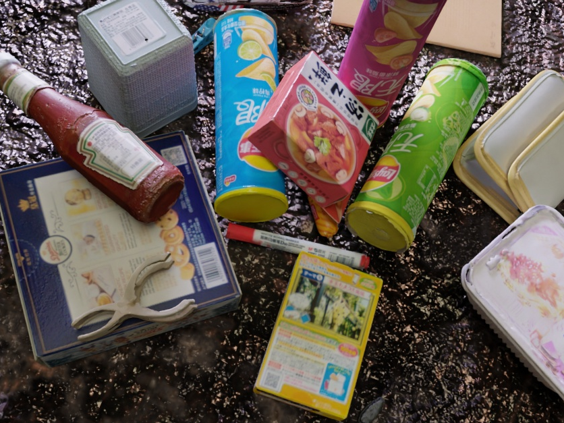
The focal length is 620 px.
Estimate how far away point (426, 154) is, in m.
0.609
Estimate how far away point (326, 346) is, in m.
0.565
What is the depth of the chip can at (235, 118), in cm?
62.8
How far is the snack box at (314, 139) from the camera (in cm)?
60.4
